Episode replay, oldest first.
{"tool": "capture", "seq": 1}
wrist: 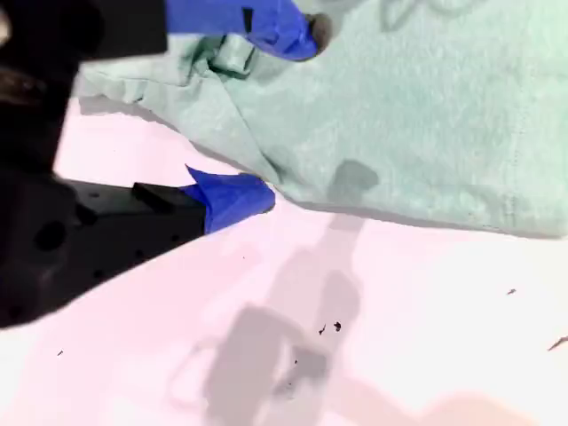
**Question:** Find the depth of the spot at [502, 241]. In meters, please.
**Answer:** Approx. 0.103 m

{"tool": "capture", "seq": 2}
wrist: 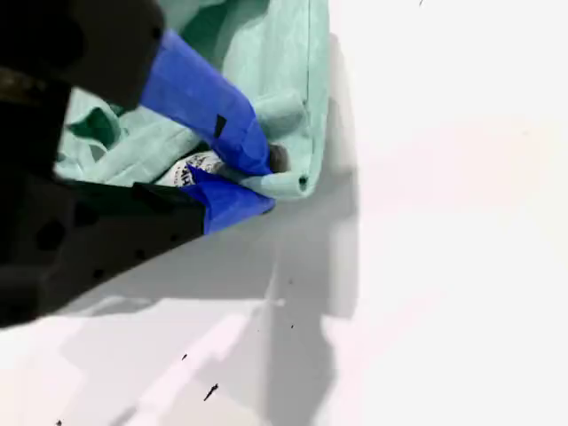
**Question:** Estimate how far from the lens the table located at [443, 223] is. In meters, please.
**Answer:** Approx. 0.110 m

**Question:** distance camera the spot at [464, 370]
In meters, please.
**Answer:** Approx. 0.097 m

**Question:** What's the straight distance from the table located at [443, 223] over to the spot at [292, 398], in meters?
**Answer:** Approx. 0.077 m

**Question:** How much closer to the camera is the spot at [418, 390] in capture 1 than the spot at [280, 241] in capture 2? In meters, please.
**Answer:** 0.026 m

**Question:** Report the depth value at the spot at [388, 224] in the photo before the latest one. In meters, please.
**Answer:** Approx. 0.123 m

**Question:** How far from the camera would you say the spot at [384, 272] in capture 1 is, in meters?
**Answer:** Approx. 0.122 m

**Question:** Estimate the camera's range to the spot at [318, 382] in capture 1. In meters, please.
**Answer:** Approx. 0.129 m

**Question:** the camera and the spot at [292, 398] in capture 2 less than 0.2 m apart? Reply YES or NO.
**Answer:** YES

